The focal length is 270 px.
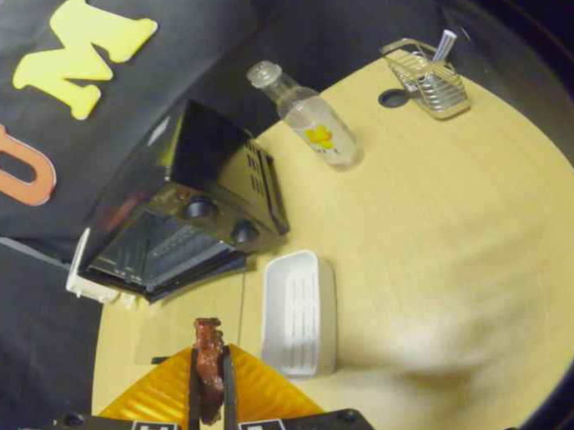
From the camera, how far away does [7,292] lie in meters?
0.509

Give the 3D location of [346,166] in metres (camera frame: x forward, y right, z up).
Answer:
(0.375, 0.089, 0.079)

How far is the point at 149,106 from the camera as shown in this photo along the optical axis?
0.538 meters

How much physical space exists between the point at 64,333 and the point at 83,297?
8.02 inches

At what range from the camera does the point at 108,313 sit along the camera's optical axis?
0.709 metres

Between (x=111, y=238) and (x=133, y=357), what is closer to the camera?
(x=111, y=238)

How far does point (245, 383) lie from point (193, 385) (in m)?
0.022

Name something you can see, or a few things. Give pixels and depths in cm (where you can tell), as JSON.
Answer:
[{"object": "tray", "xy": [299, 314], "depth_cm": 30.4}, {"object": "wire basket", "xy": [427, 77]}, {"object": "oven", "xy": [188, 222]}, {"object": "food", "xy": [208, 338], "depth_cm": 11.8}]

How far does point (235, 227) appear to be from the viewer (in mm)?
306

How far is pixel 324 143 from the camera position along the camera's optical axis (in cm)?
33.8

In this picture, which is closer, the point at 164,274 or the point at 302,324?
the point at 302,324

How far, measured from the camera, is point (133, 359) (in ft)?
1.577

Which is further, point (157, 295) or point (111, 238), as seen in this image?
point (157, 295)

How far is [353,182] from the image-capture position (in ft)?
1.228

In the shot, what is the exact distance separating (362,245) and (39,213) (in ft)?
3.416

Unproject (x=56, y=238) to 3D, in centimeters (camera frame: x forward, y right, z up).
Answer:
(78.3, -91.9, -8.3)

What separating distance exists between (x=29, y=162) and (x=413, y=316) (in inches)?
38.71

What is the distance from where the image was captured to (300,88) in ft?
0.951
